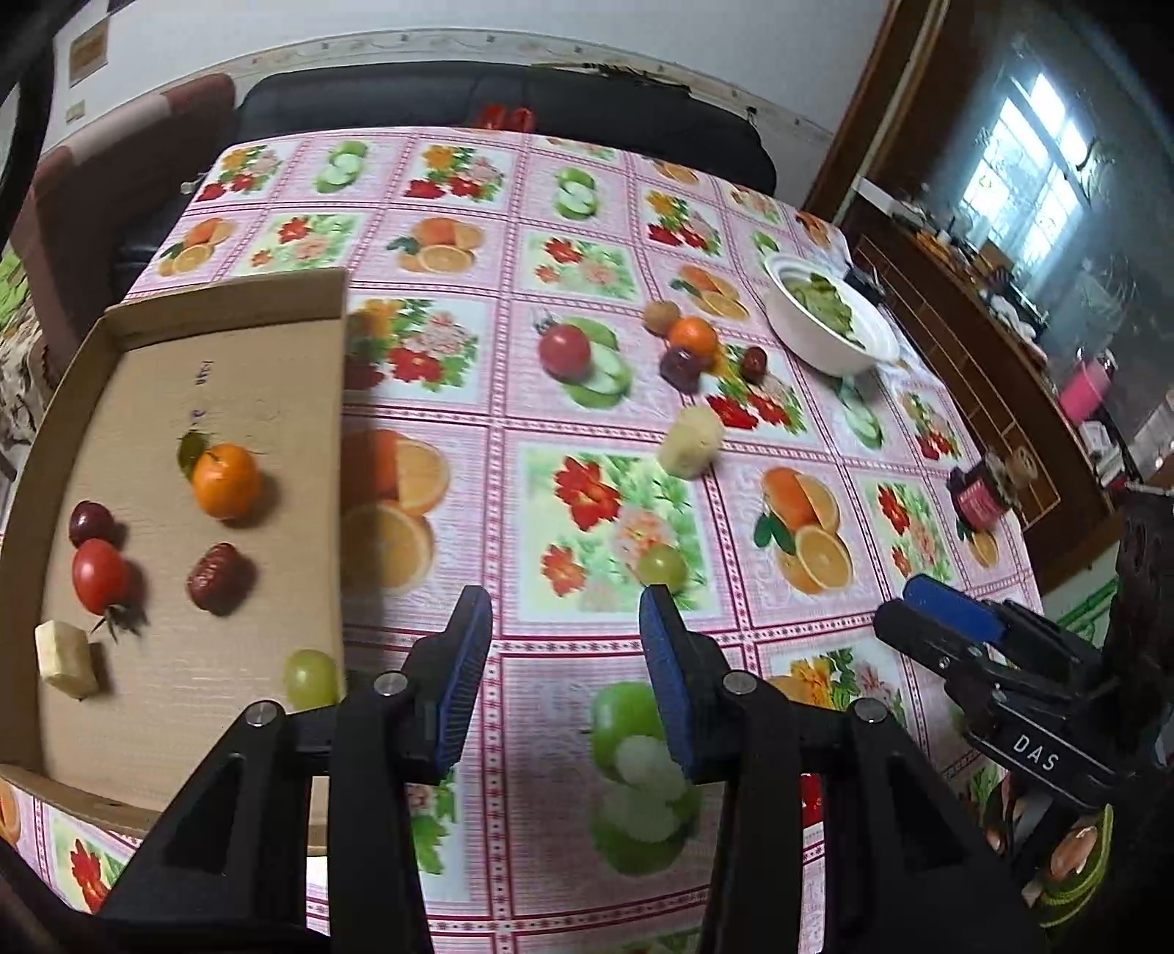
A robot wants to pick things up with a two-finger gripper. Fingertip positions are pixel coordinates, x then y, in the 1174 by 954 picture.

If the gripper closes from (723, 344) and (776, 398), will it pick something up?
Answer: Yes

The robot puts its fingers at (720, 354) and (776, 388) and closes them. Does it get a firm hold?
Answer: Yes

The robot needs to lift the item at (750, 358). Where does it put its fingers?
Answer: [[726, 354], [772, 385]]

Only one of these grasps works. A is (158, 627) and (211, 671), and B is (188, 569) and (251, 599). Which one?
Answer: B

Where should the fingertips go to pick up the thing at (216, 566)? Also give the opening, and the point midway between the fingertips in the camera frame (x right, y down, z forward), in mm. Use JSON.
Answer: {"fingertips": [[197, 558], [247, 606]], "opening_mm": 38, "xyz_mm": [-147, 43, 150]}

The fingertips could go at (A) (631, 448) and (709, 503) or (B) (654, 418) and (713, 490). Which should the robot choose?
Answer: B

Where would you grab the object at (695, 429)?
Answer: [[649, 427], [723, 478]]

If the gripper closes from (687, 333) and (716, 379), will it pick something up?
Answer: Yes

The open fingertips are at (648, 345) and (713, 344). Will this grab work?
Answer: Yes

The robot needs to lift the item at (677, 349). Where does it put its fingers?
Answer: [[655, 349], [721, 358]]

